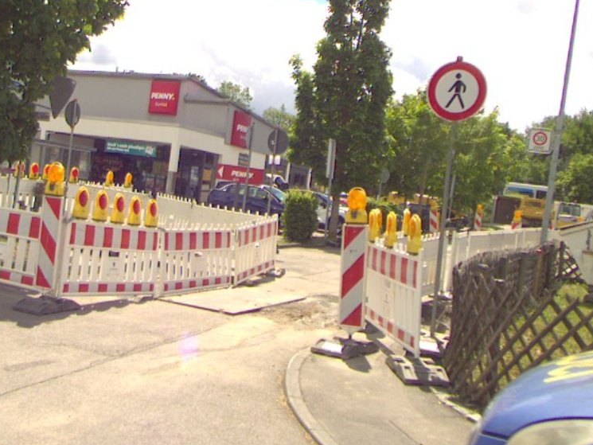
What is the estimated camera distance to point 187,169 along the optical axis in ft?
167

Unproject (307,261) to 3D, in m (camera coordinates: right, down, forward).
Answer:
(0.21, 0.88, 18.44)

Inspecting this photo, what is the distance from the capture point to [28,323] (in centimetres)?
800

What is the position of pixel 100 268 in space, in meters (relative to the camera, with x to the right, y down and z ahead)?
(-3.42, 0.78, 13.39)

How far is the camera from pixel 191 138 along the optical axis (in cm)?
4284

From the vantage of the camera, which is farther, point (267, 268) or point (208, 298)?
point (267, 268)

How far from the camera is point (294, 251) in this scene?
821 inches

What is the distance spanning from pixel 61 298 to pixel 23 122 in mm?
3822

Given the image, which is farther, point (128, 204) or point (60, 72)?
point (128, 204)

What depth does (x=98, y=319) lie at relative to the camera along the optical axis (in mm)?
8674

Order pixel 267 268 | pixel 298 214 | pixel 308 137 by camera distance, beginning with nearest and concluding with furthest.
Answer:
1. pixel 267 268
2. pixel 298 214
3. pixel 308 137

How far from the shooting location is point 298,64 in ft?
89.2

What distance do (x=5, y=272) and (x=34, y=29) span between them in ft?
11.7

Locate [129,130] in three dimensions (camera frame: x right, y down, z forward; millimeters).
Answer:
(-9337, -4941, 42823)

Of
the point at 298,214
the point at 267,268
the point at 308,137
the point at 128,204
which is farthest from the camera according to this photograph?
the point at 308,137

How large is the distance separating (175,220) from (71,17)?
6.66 metres

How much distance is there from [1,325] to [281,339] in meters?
3.11

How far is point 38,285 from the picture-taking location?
885cm

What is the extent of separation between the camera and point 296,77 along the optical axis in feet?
89.1

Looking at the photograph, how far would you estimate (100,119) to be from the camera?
1710 inches

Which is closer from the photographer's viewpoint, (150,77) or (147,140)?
(147,140)

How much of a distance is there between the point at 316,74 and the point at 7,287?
56.7 feet

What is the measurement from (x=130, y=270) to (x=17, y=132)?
3.42m
